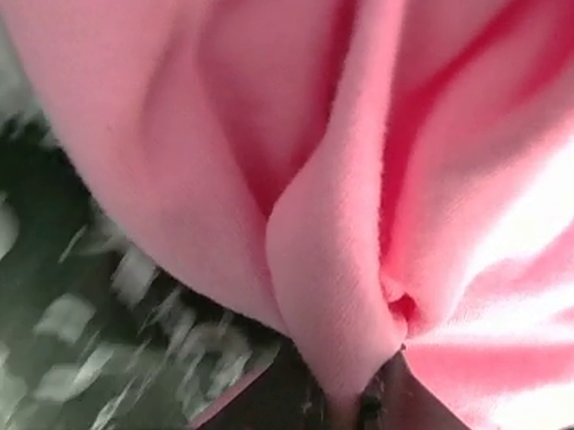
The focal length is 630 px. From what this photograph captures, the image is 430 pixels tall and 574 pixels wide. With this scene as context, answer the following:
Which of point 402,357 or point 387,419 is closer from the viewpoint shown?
point 387,419

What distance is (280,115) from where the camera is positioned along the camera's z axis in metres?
0.11

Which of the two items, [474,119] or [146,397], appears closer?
[474,119]

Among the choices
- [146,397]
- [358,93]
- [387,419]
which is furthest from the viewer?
[146,397]

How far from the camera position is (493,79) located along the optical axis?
11.9 cm

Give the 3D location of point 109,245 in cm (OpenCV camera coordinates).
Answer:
(-3.7, 0.7, 13.8)

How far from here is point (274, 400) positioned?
3.63 inches

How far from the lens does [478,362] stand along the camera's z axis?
150 mm

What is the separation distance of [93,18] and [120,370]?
0.10m

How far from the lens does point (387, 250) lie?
0.12 meters

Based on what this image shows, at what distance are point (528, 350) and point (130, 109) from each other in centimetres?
11.3

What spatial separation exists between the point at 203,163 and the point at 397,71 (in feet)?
0.13

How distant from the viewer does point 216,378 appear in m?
0.18

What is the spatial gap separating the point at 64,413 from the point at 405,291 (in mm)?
100

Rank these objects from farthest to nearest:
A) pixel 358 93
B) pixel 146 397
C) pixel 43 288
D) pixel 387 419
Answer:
pixel 146 397
pixel 43 288
pixel 358 93
pixel 387 419

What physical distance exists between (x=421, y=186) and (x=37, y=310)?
8.6 cm

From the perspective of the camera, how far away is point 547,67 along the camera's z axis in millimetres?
120

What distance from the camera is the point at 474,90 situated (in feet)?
0.39

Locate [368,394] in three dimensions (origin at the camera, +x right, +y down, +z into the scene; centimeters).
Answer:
(1.3, 2.9, 9.7)

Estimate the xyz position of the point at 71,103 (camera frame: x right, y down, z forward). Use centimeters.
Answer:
(-3.5, -1.8, 10.8)

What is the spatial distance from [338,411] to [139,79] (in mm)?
63

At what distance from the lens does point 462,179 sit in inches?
4.55
